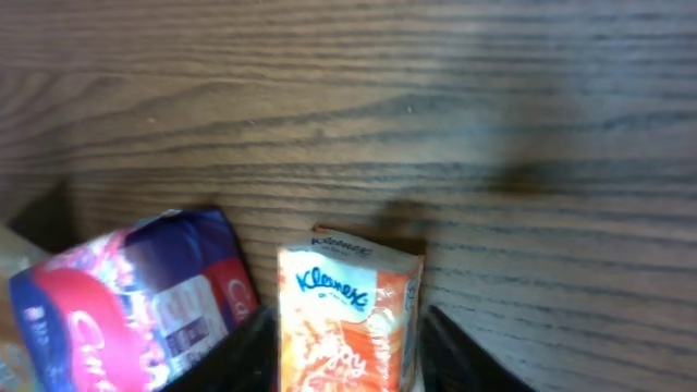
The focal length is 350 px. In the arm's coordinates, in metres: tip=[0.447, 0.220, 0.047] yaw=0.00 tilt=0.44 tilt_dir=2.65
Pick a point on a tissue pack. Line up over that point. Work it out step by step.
Tissue pack: pixel (347, 320)
Going straight down, the gripper lands at: (374, 283)
Offset right in the image: about -0.009 m
Offset up in the image: about -0.016 m
Image right, in the arm's axes = (cos(yaw), sin(yaw)) = (cos(0.00), sin(0.00)) = (1.000, 0.000)
Image up, in the arm's axes = (-sin(yaw), cos(yaw)) = (0.000, 1.000)
Move = offset right * image right + offset up * image up = -0.009 * (1.000, 0.000) + (-0.016) * (0.000, 1.000) = (-0.009, -0.016) m
Goal = tip + move = (0.447, 0.220) + (-0.009, -0.016) = (0.438, 0.204) m
Distance to move = sqrt((-0.009)^2 + (-0.016)^2) = 0.018 m
Lined up already (within 0.02 m)? 0.018 < 0.02, so yes
